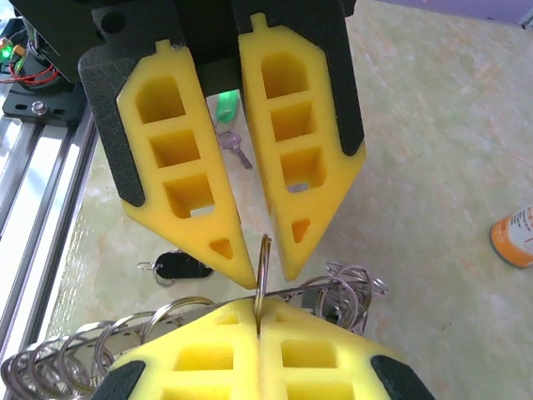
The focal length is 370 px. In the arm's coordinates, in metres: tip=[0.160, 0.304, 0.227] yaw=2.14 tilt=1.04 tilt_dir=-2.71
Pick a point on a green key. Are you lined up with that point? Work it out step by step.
Green key: at (227, 118)
Where the gripper would land if it went straight down: (195, 384)
Offset right in the picture ≈ 0.015 m
Offset up in the picture ≈ 0.250 m
Picture right, in the arm's axes = (cos(yaw), sin(yaw)) = (cos(2.14), sin(2.14)) = (-0.539, 0.842)
Picture up, in the arm's axes = (-sin(yaw), cos(yaw)) = (-0.842, -0.539)
Move = offset right × picture right + offset up × picture up = 0.015 × (-0.539, 0.842) + 0.250 × (-0.842, -0.539) = (-0.219, -0.122) m
Target = tip + move = (0.160, 0.304) + (-0.219, -0.122) = (-0.059, 0.182) m
Length of the move = √((-0.219)² + (-0.122)²) = 0.251 m
Lined up (within 0.02 m)? 0.251 ≥ 0.02, so no
